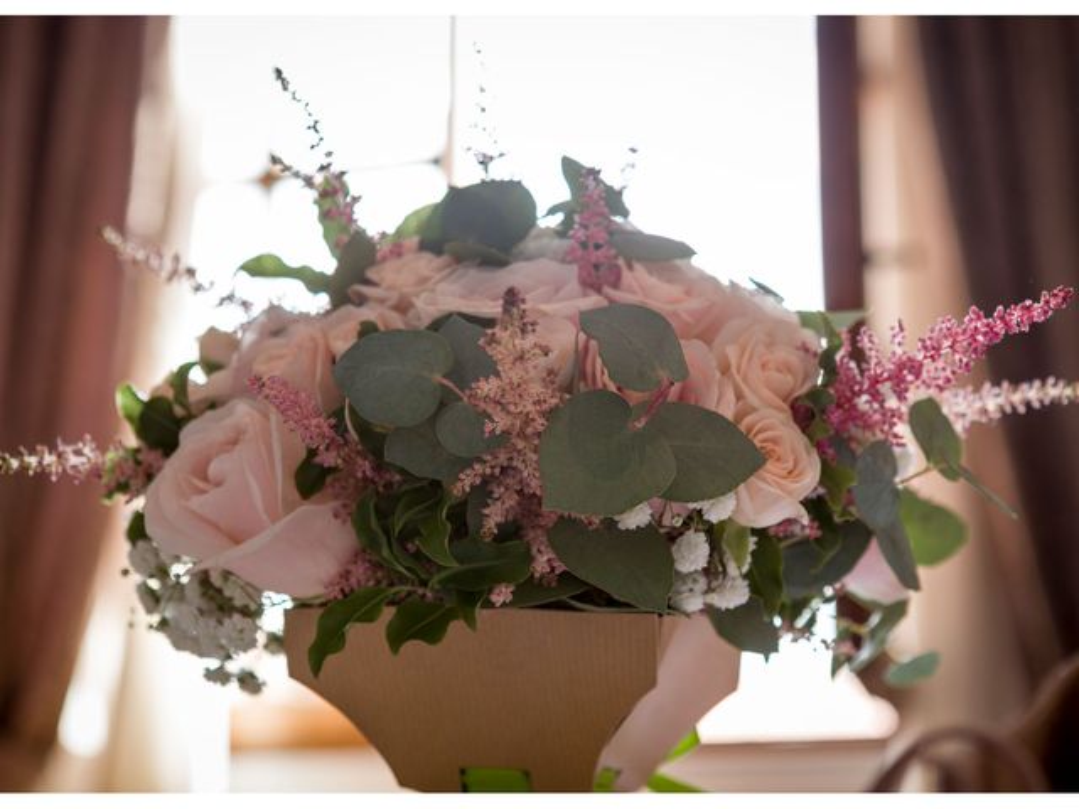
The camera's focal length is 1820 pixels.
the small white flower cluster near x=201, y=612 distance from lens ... 69 cm
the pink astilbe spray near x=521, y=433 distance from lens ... 60 cm
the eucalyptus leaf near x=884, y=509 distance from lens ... 67 cm
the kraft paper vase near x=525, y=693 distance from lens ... 67 cm
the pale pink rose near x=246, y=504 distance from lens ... 64 cm
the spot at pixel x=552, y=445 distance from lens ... 58 cm
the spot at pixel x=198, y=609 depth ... 68 cm
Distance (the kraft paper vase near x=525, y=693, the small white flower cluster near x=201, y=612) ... 13 cm
